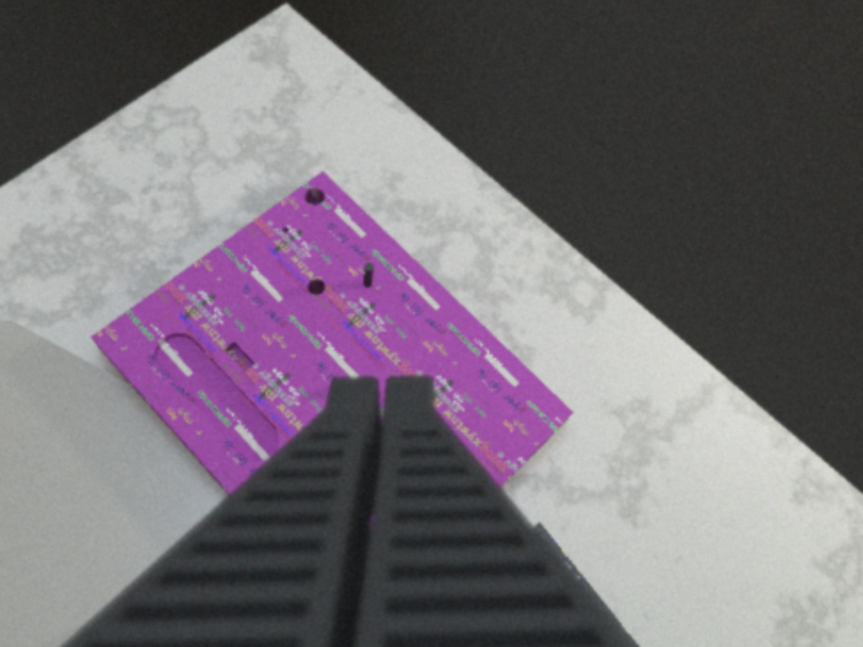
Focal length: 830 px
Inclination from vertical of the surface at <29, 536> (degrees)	90
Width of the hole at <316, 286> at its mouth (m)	0.01
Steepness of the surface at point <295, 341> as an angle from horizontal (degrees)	0
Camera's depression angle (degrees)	66
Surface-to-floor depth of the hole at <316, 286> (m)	0.02
